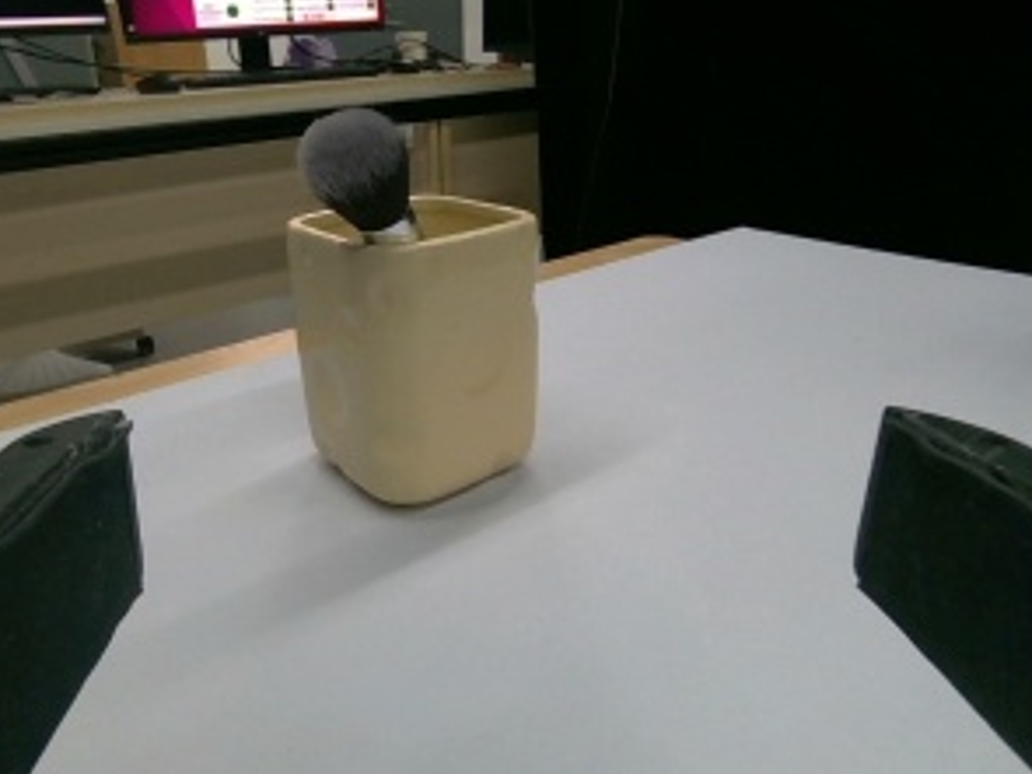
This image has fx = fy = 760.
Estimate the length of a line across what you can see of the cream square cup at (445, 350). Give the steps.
Physical size ≈ 9.9 cm
Edges: (299, 350), (536, 350)
Apparent size = 536 - 299 = 237 px
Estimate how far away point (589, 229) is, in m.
1.583
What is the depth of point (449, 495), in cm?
32.6
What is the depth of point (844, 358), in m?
0.434
